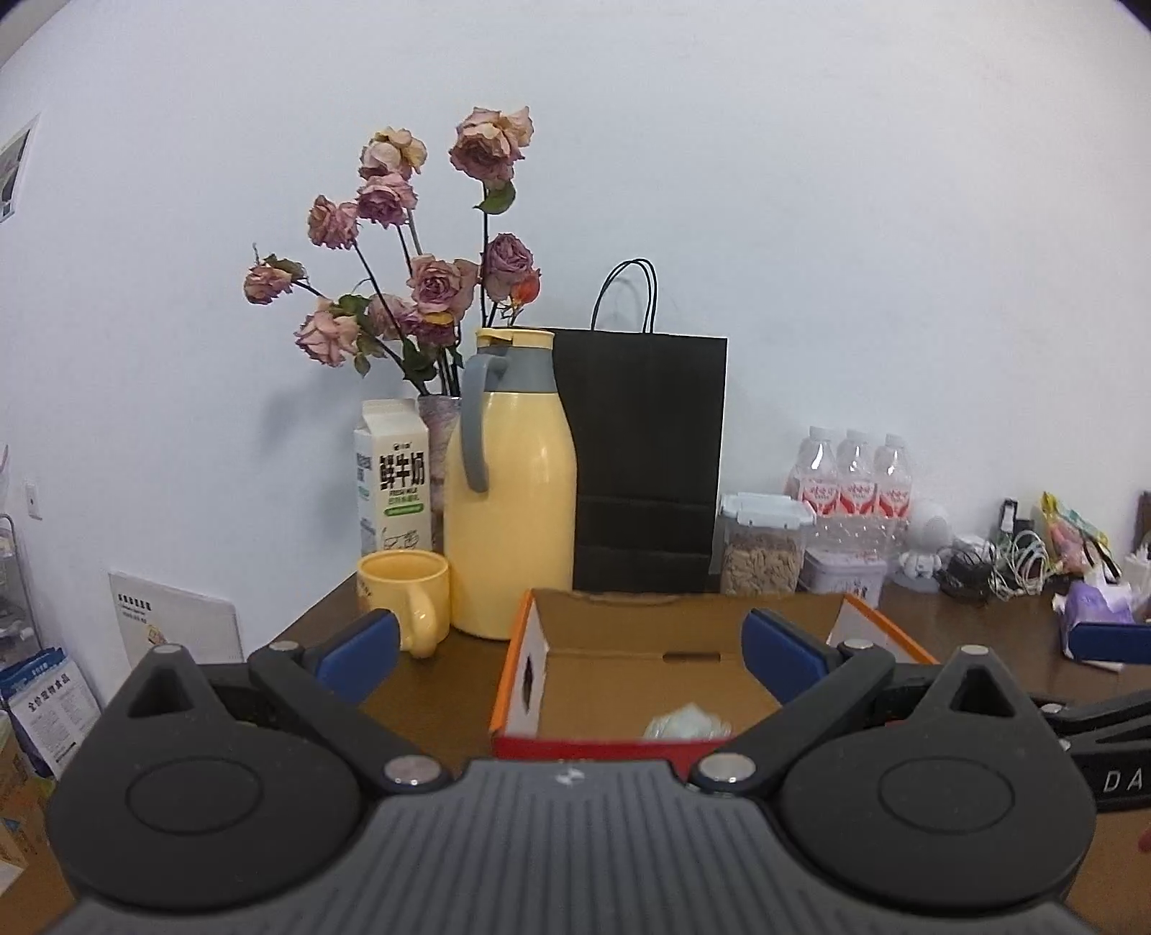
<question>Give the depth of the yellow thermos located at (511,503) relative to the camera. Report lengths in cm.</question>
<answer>51.4 cm.</answer>
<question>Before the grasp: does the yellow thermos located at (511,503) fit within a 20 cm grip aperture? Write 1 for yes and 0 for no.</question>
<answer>1</answer>
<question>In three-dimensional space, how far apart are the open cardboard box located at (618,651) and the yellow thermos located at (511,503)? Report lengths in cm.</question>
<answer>17.9 cm.</answer>
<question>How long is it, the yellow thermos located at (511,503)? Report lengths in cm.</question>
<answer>30.9 cm.</answer>
